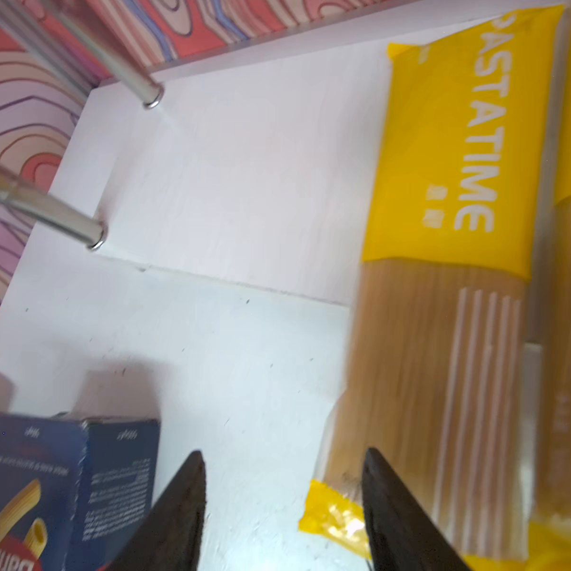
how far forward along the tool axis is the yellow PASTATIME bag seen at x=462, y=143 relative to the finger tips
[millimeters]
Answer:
115 mm ahead.
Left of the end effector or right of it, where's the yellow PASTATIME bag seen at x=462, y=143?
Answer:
From what I can see, right.
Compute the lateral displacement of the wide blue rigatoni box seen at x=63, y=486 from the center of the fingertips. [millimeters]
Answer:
My estimate is 156 mm left.
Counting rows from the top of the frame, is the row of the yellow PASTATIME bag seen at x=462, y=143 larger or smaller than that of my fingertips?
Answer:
The row number is smaller for the yellow PASTATIME bag seen at x=462, y=143.
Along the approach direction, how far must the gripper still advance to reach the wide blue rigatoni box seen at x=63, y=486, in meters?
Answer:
0.088 m ahead.
